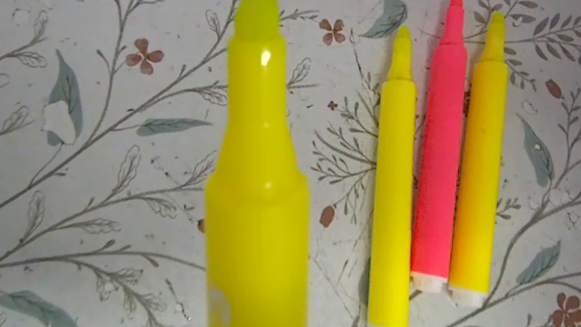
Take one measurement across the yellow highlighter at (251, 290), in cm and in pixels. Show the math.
Physical size ~ 1.4 cm
Edge pixels: (207, 290), (307, 290)
Size in pixels = 307 - 207 = 100 px
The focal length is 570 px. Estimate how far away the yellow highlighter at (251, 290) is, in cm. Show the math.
Depth = focal length * physical size / size in pixels = 570 * 1.4 / 100 = 8.0 cm
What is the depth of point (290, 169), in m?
0.077
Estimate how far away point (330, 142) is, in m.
0.243
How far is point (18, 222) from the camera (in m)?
0.210
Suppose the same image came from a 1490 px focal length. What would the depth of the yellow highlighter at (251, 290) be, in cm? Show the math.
Depth = focal length * physical size / size in pixels = 1490 * 1.4 / 100 = 20.9 cm
